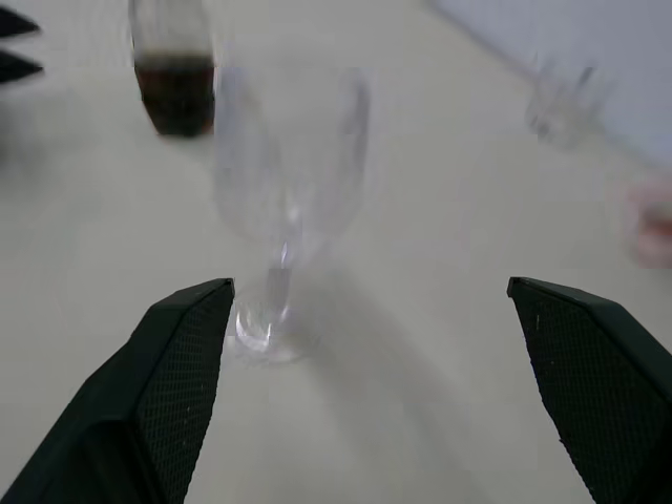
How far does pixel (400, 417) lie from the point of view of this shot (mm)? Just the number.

257

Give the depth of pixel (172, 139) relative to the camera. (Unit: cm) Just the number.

38.3

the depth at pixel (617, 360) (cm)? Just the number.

6.6

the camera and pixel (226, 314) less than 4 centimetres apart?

No

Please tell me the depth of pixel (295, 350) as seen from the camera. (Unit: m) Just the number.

0.274

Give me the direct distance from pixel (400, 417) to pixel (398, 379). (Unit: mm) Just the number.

25

